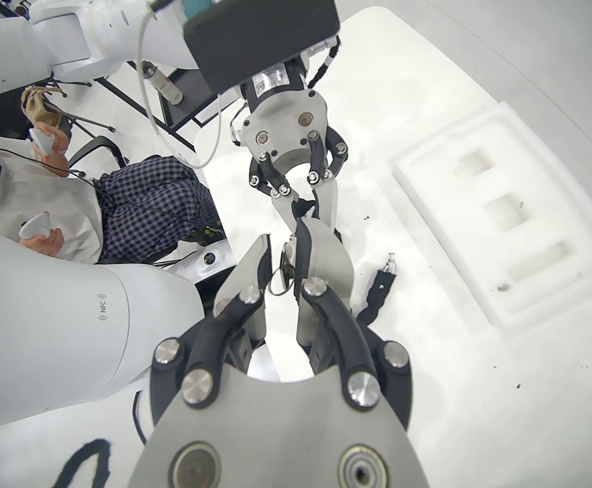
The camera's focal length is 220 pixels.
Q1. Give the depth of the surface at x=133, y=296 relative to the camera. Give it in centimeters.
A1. 35.4 cm.

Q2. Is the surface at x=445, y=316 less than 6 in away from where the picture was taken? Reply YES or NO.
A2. NO.

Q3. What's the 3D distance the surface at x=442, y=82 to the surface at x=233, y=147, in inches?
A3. 18.8 in.

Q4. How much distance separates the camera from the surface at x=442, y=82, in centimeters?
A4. 40.2 cm.

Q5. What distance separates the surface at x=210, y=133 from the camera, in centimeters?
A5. 60.5 cm.

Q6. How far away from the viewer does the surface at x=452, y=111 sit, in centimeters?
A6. 38.8 cm.

